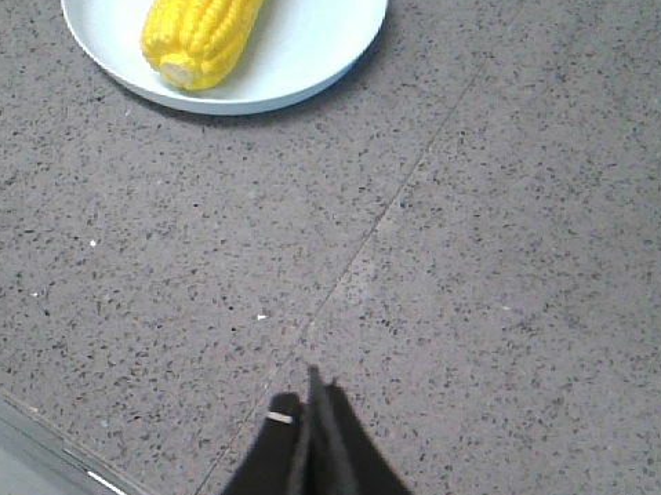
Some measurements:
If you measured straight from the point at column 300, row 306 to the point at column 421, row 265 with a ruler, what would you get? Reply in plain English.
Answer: Roughly 62 mm in a straight line.
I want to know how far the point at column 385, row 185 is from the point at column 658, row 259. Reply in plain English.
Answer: About 136 mm apart.
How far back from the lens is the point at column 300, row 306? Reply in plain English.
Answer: About 309 mm.
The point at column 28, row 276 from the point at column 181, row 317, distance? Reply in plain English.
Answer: 73 mm or so.
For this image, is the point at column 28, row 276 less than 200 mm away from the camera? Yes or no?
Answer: No
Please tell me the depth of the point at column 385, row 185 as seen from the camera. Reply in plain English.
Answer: Approximately 348 mm.
